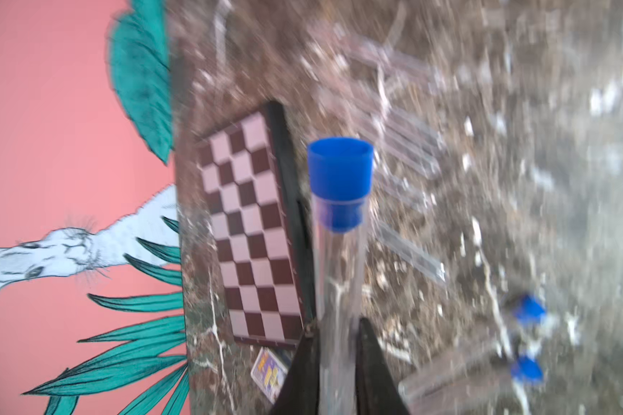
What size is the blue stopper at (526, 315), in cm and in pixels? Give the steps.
Actual span ≈ 2.2 cm
Edge pixels: (521, 323), (537, 301)
Apparent span = √((537 − 521)² + (323 − 301)²) = 27 px
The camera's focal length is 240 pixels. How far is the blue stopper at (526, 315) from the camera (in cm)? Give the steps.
Distance from the camera = focal length × actual span / apparent span = 240 × 2.2 / 27 = 19.6 cm
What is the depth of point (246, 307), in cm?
32.1
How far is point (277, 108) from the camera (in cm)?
28.9
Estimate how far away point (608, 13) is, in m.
0.165
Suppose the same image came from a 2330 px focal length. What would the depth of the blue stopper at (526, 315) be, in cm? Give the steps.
Distance from the camera = focal length × actual span / apparent span = 2330 × 2.2 / 27 = 189.9 cm
